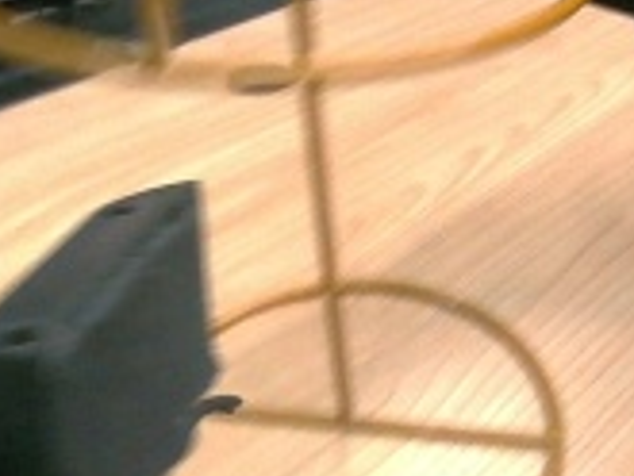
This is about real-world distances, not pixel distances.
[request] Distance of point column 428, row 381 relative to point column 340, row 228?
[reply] 11.2 centimeters
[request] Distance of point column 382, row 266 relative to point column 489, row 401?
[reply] 9.4 centimeters
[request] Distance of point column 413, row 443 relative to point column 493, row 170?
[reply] 19.0 centimeters
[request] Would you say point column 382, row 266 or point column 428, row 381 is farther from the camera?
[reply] point column 382, row 266
